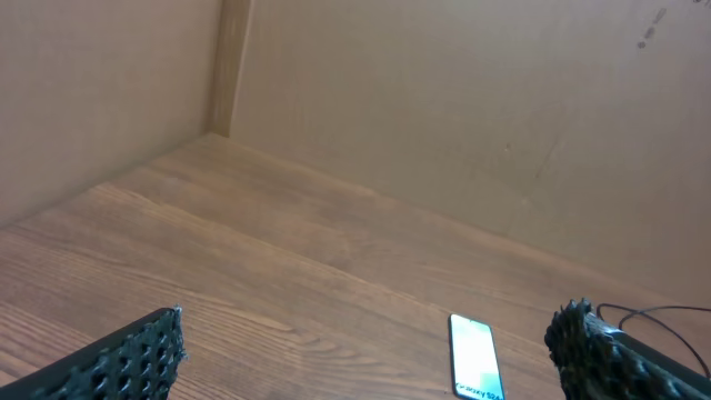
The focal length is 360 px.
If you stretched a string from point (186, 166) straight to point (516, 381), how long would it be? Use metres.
0.775
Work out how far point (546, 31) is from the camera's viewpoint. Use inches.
30.3
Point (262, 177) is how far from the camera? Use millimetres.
877
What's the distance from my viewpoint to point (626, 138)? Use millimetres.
823
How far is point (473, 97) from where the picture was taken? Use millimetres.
850
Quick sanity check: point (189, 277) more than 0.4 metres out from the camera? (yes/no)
yes
